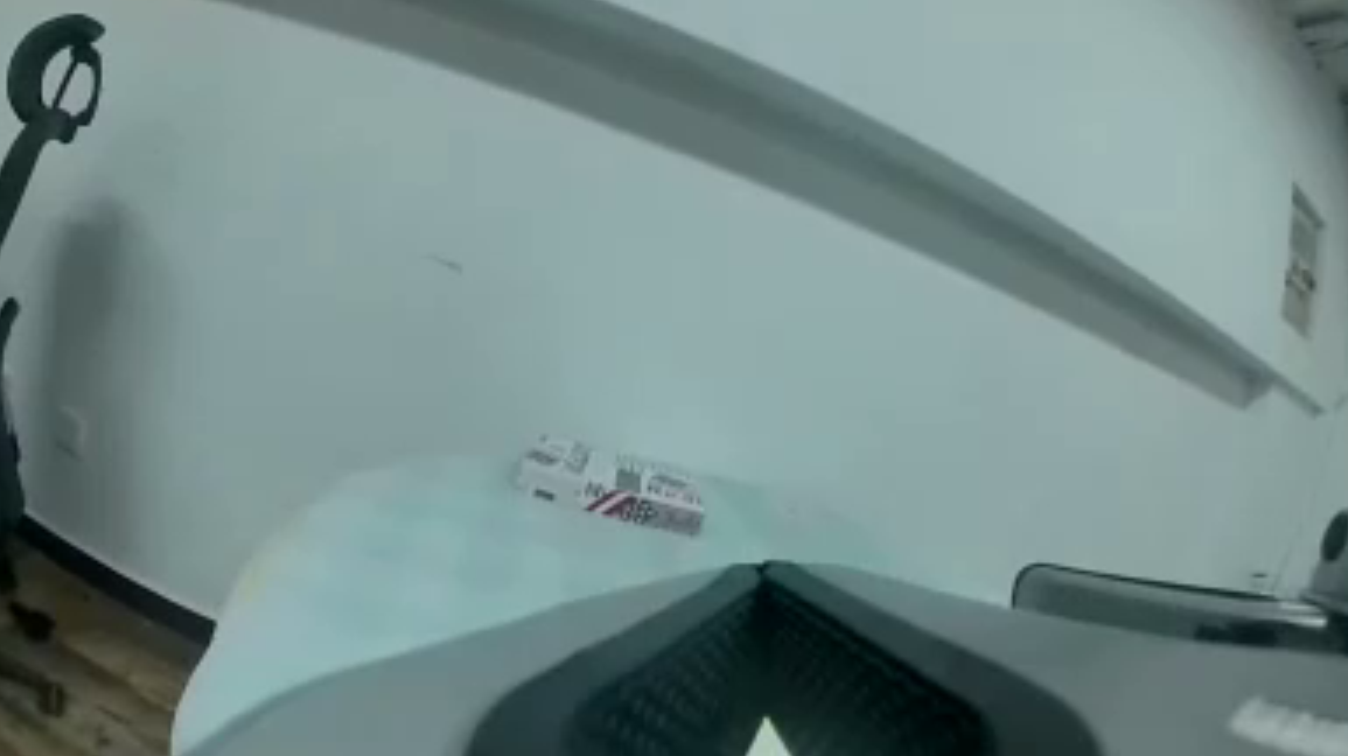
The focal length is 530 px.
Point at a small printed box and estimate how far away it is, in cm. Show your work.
Pixel: (624, 488)
Edge pixels: (522, 460), (701, 509)
Size in the image = √((701 - 522)² + (509 - 460)²) = 186 px
True size ≈ 24.9 cm
Distance = focal length · true size / size in the image = 530 · 24.9 / 186 = 71.0 cm
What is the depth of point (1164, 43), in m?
1.18
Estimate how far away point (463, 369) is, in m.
0.90
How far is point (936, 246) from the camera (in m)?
1.17
